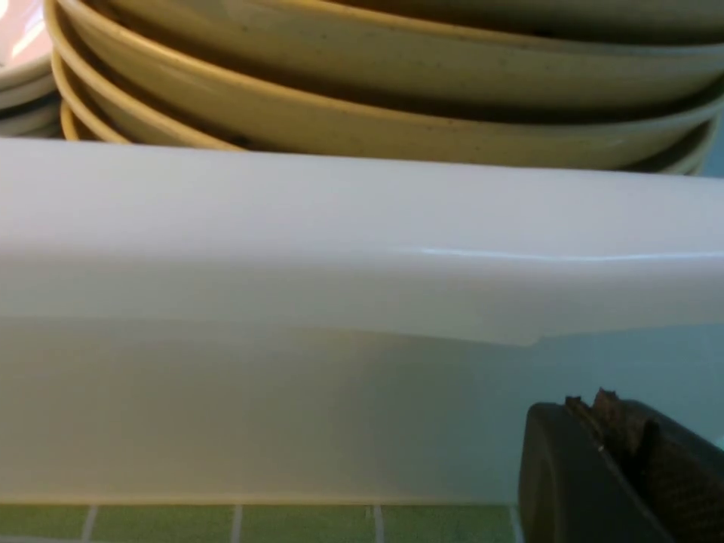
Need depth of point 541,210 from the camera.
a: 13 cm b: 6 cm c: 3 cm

a

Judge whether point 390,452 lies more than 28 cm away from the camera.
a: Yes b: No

b

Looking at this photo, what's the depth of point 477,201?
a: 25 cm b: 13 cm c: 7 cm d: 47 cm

b

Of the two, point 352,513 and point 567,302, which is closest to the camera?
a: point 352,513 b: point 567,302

b

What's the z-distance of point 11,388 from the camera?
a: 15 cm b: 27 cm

a

